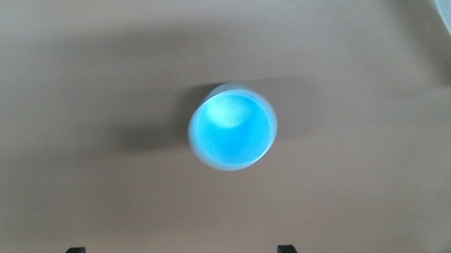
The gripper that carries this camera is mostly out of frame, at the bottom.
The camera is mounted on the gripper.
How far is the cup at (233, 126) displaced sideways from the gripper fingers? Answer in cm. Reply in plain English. The left/right displacement of the cup at (233, 126) relative to the tool tip is 4.7 cm to the right.
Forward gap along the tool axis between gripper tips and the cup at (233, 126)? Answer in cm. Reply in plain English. For the fingertips to be even with the cup at (233, 126), the arm must advance 22.7 cm.
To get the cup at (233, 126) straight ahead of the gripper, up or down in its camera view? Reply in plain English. To be aimed dead at the cup at (233, 126), I should move in my camera view up.
